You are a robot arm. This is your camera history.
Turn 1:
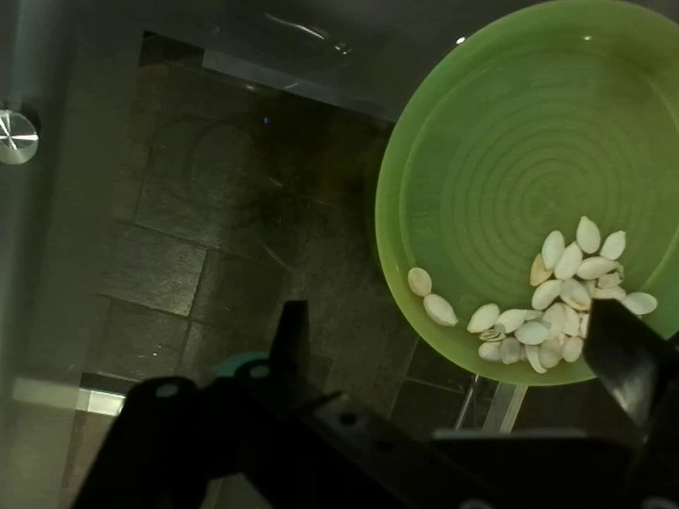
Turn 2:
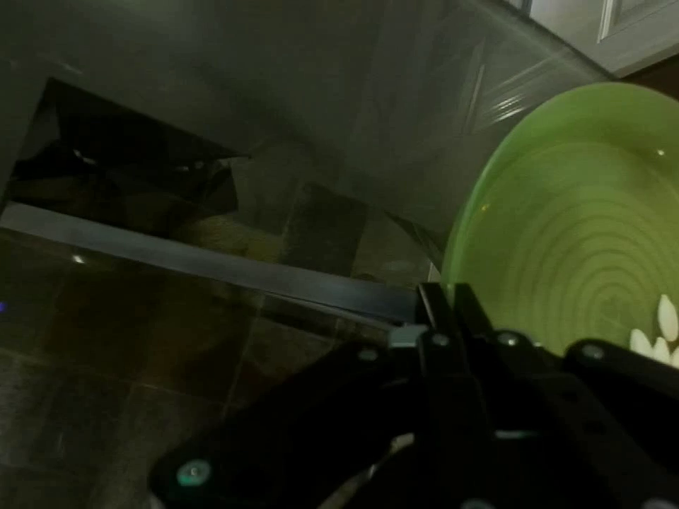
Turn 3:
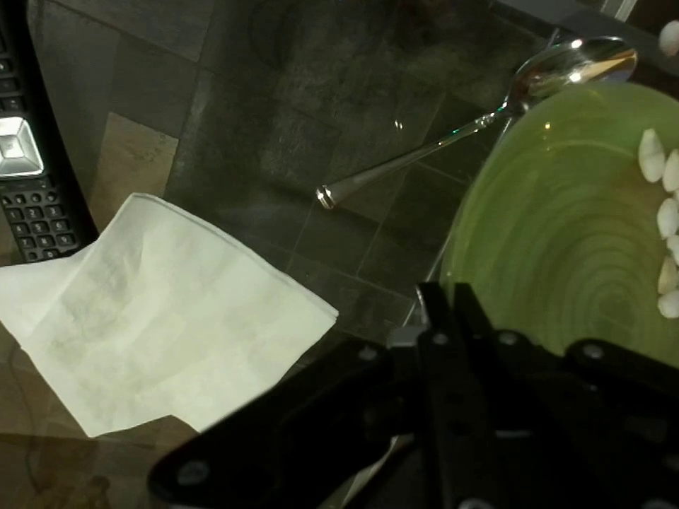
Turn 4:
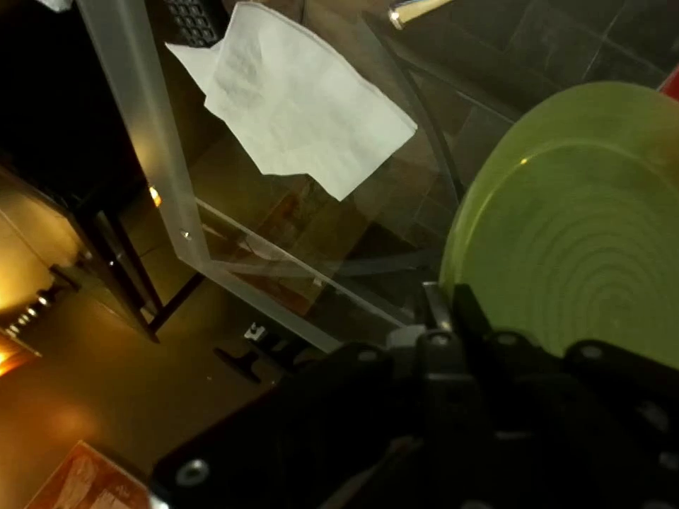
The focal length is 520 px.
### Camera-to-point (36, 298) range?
270.5 centimeters.

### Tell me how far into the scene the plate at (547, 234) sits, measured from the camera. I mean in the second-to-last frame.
19.6 centimeters.

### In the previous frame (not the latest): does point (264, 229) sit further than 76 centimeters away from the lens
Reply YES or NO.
YES.

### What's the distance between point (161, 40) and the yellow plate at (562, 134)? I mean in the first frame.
19.9 centimeters.

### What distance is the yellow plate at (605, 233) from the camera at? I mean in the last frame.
19.7 centimeters.

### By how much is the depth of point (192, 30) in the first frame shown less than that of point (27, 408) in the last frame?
230.3 centimeters.

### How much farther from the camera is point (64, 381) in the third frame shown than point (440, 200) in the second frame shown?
22.8 centimeters.

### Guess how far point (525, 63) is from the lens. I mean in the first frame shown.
24.6 centimeters.

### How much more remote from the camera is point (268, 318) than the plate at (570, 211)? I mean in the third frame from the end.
74.8 centimeters.

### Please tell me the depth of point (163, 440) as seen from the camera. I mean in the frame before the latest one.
157.8 centimeters.

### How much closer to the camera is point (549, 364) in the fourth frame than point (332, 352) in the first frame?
17.7 centimeters.

